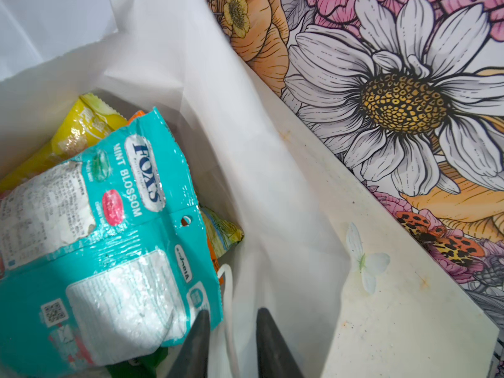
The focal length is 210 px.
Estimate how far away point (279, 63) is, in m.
0.355
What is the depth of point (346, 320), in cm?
35.6
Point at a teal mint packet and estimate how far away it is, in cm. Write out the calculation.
Position in the image: (92, 278)
Edges: (50, 169), (136, 357)
Size in pixels = sqrt((136 - 50)**2 + (357 - 169)**2) = 207 px
Actual size ~ 13.5 cm
Depth = focal length * actual size / size in pixels = 210 * 13.5 / 207 = 13.7 cm
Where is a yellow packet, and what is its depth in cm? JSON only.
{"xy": [92, 120], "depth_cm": 16.5}
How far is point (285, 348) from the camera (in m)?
0.070
